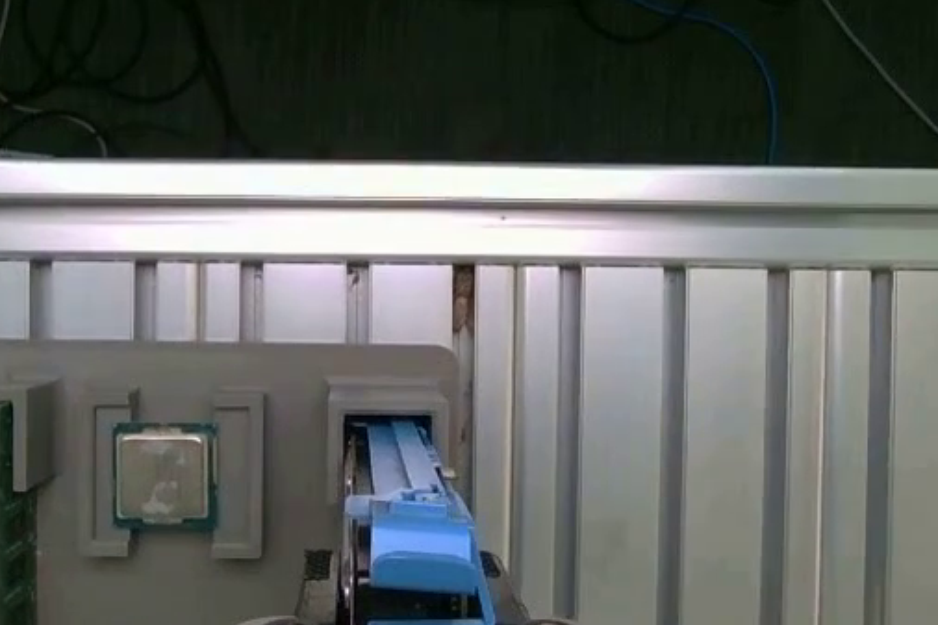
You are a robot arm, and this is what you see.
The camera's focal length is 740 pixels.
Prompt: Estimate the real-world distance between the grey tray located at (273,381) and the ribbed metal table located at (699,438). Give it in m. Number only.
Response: 0.164

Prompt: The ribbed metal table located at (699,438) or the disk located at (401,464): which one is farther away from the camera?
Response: ribbed metal table

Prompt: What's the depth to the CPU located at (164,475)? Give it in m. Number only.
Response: 0.257

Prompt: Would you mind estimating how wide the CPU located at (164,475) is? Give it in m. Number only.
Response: 0.037

